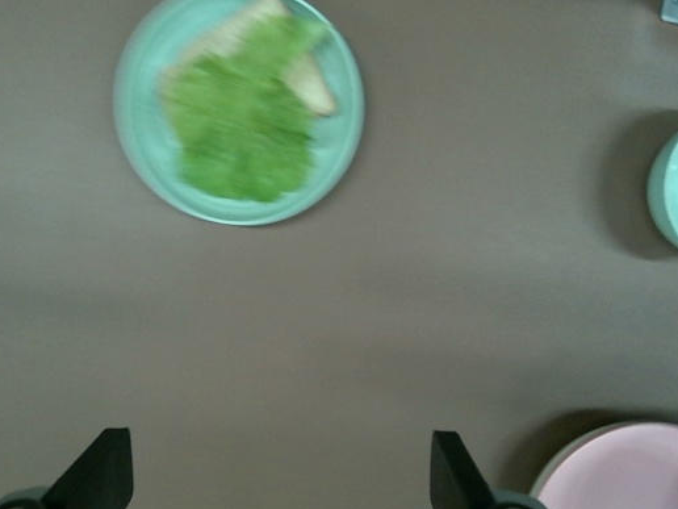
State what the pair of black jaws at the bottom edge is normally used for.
They are normally used for gripping and picking up objects.
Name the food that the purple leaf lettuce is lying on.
The lettuce is green; it's on bread.
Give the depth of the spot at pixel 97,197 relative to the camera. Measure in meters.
0.440 m
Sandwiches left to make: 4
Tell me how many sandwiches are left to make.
There are 4 sandwiches left to make.
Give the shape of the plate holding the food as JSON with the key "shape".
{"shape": "round"}
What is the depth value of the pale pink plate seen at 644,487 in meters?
0.461 m
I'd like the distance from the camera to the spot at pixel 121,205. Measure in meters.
0.441 m
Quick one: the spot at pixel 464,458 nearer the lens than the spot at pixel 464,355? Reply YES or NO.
YES
